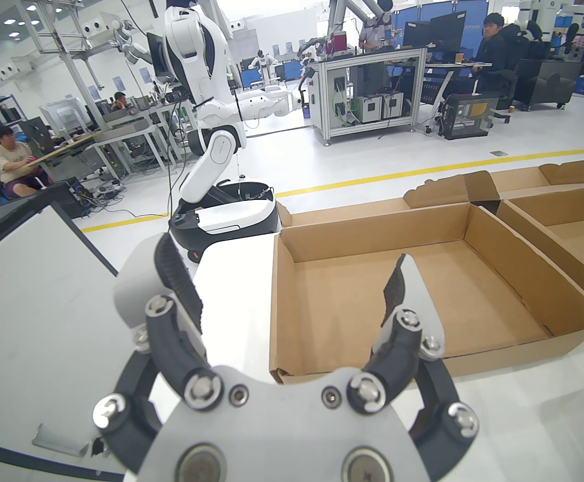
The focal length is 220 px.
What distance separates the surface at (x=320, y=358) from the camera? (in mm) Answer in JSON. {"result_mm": 257}
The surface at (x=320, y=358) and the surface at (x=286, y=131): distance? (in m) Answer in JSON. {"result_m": 3.962}
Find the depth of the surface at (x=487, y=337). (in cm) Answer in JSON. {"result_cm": 23.7}
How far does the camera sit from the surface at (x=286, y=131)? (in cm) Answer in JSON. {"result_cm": 365.0}
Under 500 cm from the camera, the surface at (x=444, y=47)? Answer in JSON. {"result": true}
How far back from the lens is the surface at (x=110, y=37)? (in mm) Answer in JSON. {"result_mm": 2719}
